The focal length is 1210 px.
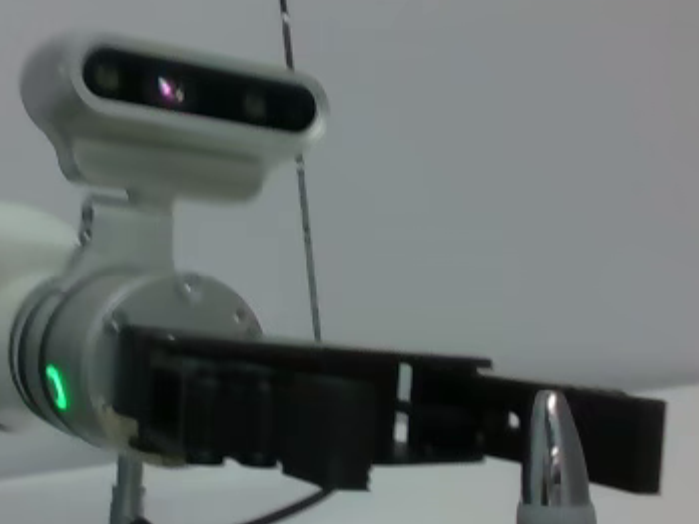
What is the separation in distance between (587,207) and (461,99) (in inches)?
4.25

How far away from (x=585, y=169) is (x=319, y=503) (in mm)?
273

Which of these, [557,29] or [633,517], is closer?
[633,517]

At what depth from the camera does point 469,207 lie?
30.67 inches

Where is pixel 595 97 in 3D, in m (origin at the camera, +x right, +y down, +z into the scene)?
(0.151, -0.101, 0.769)

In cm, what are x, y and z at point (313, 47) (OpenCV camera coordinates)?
(-2.2, -13.1, 74.4)

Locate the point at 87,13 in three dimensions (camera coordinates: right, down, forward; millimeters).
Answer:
(-155, -147, 716)

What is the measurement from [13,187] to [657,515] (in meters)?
0.41

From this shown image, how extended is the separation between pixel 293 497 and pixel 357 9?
0.29 metres

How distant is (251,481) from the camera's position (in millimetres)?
715

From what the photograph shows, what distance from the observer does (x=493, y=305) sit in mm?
798

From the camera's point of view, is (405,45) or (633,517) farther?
(405,45)

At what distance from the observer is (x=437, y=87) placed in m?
0.76

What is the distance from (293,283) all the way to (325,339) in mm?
44

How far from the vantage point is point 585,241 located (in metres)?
0.79

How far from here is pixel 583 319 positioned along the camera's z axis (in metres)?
0.81

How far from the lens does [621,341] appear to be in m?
0.81

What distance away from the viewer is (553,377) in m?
0.82

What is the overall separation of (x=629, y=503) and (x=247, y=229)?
28.5cm

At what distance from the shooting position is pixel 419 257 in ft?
2.58

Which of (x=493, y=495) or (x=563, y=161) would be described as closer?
(x=493, y=495)
